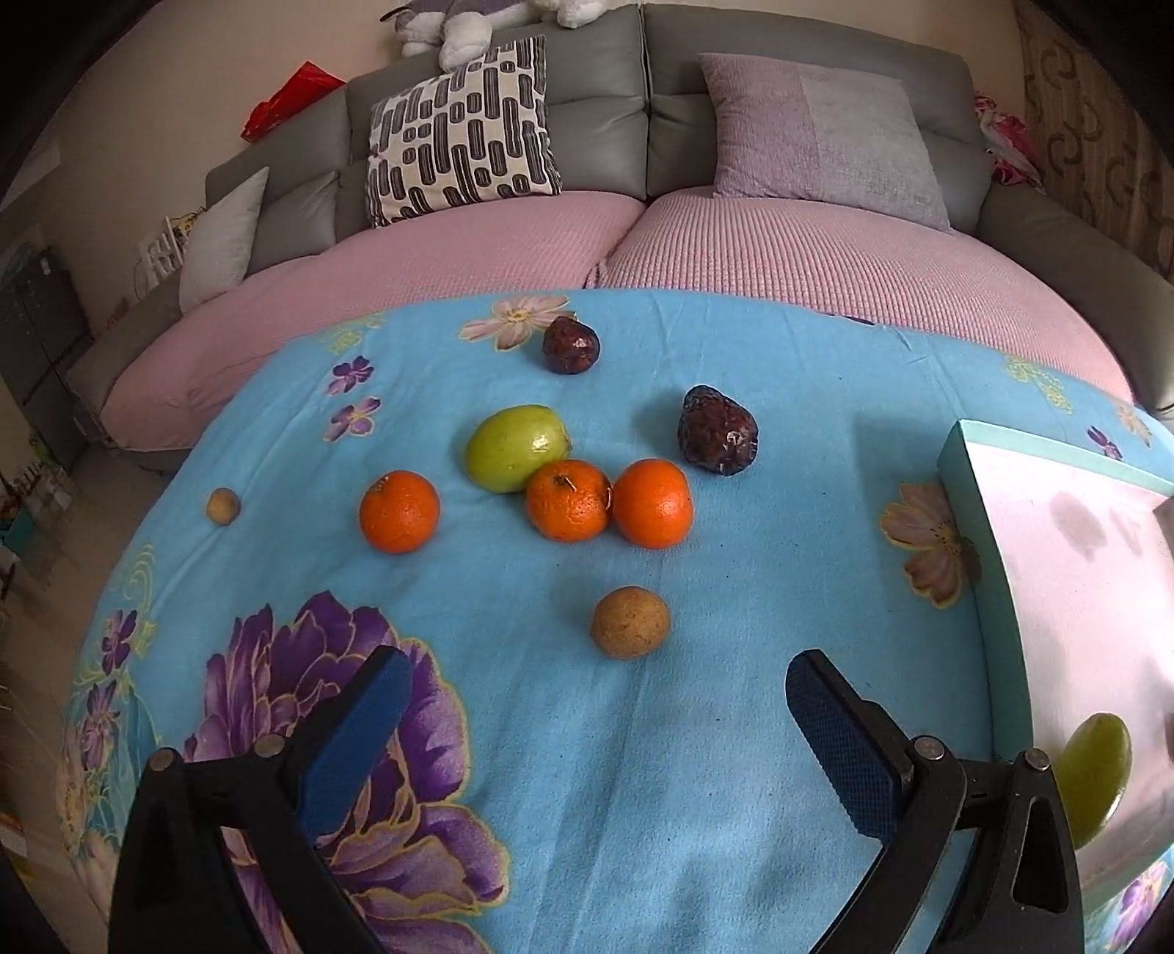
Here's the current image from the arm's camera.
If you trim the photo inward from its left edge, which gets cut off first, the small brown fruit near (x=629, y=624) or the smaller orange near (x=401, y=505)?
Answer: the smaller orange
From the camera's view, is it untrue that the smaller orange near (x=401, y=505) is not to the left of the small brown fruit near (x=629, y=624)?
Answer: yes
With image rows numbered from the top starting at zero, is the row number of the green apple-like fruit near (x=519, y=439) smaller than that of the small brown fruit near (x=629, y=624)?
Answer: yes
